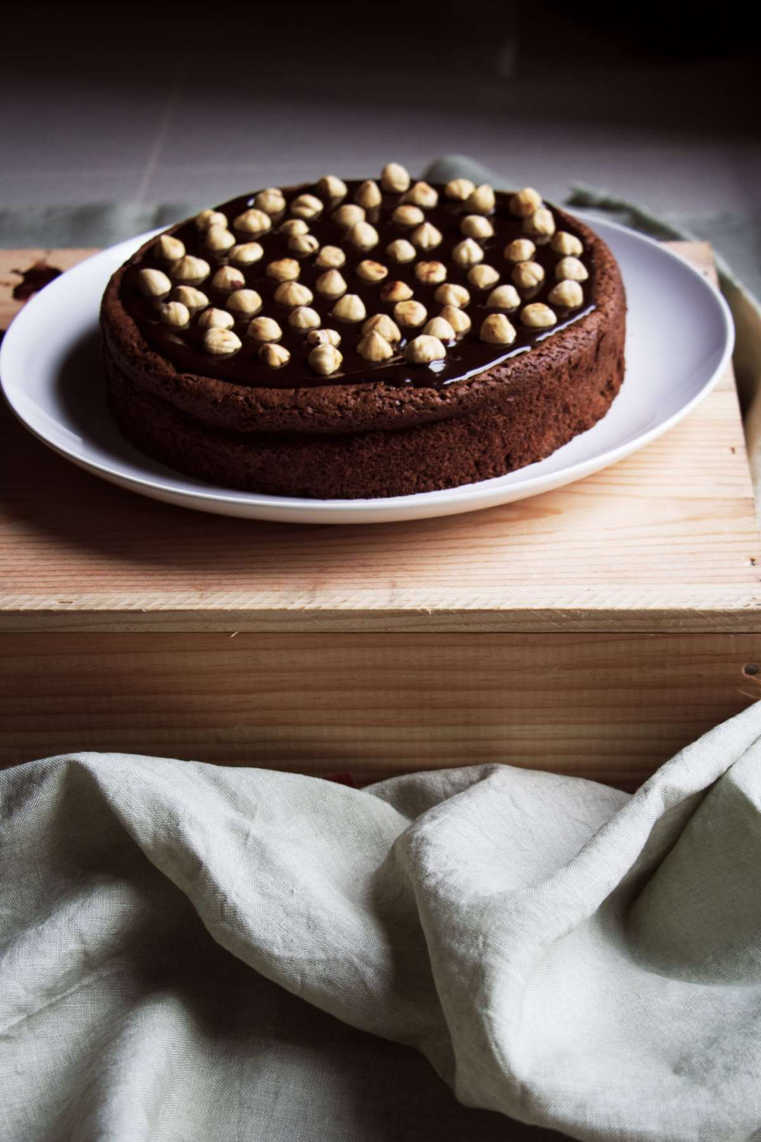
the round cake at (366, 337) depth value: 83cm
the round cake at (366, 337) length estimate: 22cm
